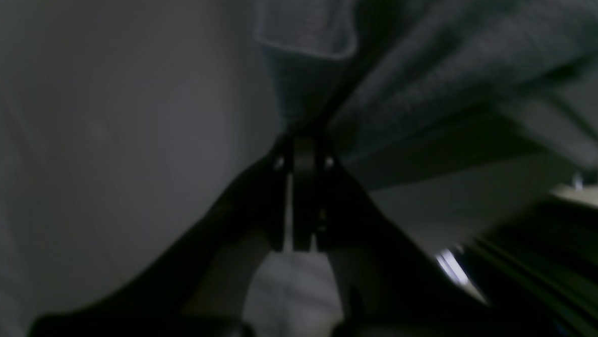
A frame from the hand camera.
How far does the camera sit from the spot at (98, 184)?
6.5 inches.
Find the distance between the spot at (158, 152) and the camera.
Its depth is about 6.2 inches.
Estimate the camera's range to the spot at (61, 284).
Roughly 6.9 inches from the viewpoint.
How distant is the spot at (98, 184) from the spot at (131, 122)?
I'd say 1.7 inches.
